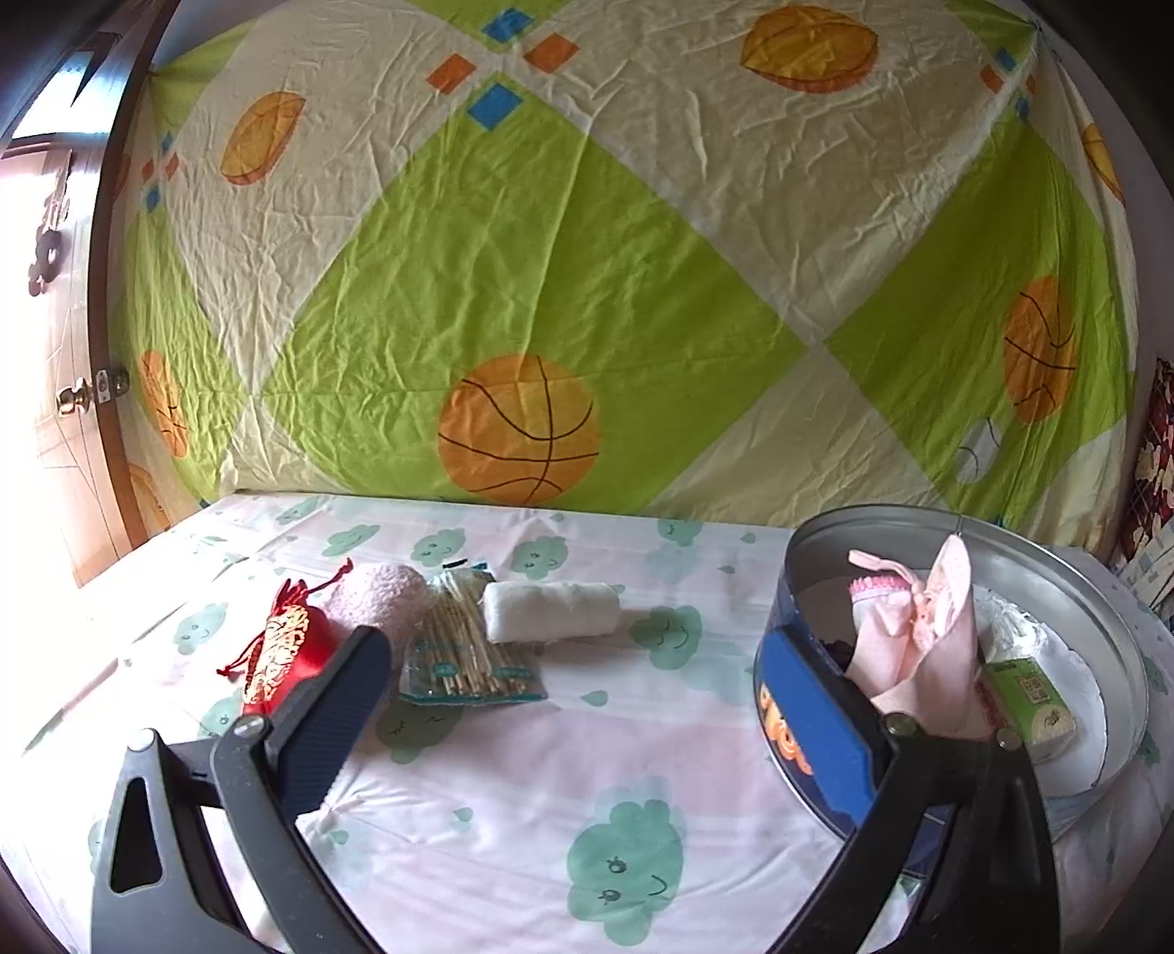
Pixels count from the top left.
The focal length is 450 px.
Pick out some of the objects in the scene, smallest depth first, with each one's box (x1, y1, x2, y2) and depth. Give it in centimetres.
1. pink drawstring pouch: [847, 535, 990, 738]; 13.3 cm
2. red drawstring pouch: [216, 558, 353, 717]; 18.5 cm
3. pink fuzzy cloth: [324, 564, 429, 646]; 22.8 cm
4. white rolled towel: [482, 581, 620, 643]; 23.8 cm

